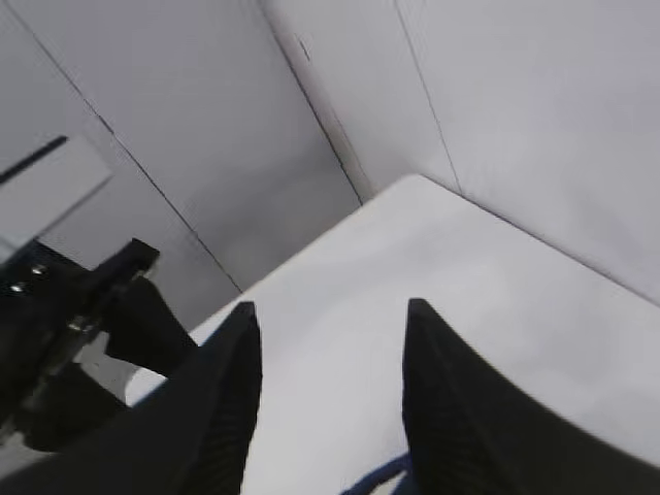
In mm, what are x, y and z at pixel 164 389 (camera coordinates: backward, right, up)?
(-82, -27, -26)

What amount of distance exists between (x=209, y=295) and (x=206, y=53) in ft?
1.931

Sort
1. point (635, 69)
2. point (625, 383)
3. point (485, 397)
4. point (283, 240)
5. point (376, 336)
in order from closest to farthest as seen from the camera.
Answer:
point (485, 397) < point (635, 69) < point (625, 383) < point (376, 336) < point (283, 240)

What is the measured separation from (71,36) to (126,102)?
144mm

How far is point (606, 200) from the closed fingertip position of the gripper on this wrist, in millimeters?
467

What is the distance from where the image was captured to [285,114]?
1.168 m

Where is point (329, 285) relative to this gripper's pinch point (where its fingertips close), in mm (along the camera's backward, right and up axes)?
(-668, -3, -63)

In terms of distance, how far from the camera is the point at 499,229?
715 millimetres

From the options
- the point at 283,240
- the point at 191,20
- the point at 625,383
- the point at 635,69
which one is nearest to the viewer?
the point at 635,69

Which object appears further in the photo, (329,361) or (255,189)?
(255,189)

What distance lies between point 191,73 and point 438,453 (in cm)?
105.6

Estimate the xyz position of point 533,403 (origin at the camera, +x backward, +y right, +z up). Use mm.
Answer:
(-78, 31, -27)

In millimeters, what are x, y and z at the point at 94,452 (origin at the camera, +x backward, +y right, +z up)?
(-65, -30, -29)

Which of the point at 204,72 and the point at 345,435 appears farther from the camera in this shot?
the point at 204,72

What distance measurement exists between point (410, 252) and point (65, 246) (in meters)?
0.748

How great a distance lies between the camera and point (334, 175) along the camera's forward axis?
1.303 meters

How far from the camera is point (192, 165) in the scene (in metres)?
1.122

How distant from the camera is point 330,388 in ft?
2.110

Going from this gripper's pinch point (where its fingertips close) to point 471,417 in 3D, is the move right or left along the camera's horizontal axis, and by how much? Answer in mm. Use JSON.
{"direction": "right", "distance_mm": 21}

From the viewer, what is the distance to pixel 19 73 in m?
0.900

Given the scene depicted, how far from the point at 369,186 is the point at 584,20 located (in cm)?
82.4

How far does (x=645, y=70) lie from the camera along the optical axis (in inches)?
14.56

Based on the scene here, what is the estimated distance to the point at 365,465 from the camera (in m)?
0.548

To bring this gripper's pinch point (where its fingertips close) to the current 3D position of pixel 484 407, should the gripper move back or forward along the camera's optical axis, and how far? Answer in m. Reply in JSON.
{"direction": "back", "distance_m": 0.045}

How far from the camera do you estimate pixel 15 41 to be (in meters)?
0.880

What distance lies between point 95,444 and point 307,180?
3.995 ft

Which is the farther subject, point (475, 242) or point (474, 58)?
point (475, 242)
